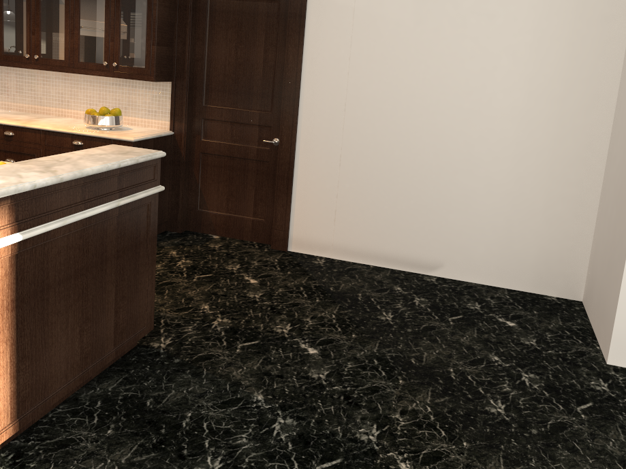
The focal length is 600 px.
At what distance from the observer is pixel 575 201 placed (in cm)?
444

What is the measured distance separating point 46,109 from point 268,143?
2.17 meters

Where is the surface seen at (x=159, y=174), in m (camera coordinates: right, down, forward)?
(-0.81, -0.32, 3.16)

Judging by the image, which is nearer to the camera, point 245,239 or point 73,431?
point 73,431

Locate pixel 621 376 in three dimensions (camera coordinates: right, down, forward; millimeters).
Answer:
(1766, 810, 3519)

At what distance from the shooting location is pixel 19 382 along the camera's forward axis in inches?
96.5

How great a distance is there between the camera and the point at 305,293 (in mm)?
4324

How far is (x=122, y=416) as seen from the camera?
280 centimetres

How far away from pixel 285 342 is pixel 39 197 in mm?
1718

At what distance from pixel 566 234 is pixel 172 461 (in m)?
3.29

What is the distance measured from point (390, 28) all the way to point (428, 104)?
0.66 meters

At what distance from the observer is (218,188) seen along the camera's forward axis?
5.35 metres

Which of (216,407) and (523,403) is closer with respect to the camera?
(216,407)

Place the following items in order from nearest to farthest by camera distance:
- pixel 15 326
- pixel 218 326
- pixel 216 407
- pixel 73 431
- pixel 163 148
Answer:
pixel 15 326, pixel 73 431, pixel 216 407, pixel 218 326, pixel 163 148

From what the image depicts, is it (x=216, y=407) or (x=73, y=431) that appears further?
(x=216, y=407)

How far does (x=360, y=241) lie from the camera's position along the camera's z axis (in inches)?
197

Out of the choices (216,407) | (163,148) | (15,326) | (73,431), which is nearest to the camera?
(15,326)

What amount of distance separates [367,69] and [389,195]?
1.03 meters

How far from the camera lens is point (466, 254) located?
4.77 meters

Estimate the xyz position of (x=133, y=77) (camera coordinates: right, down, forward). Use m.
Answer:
(-1.48, -1.29, 4.88)

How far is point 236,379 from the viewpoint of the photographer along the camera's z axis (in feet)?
10.4

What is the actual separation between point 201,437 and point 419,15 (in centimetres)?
330

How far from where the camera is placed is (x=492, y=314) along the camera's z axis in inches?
167
